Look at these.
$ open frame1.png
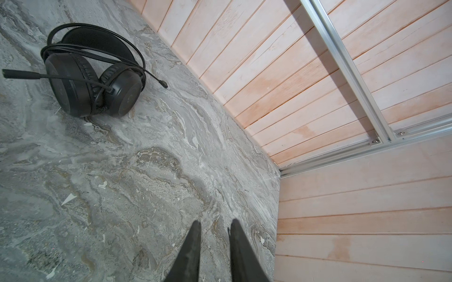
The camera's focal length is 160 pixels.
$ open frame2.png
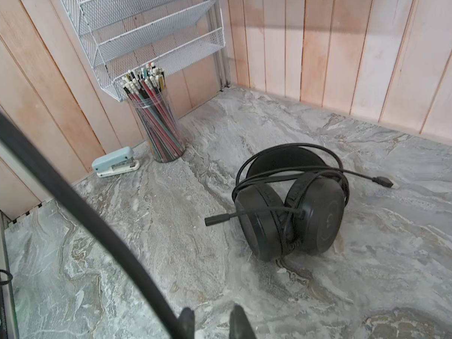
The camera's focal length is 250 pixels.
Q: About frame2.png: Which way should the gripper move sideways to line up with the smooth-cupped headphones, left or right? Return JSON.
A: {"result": "right"}
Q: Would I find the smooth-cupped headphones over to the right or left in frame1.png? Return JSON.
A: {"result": "left"}
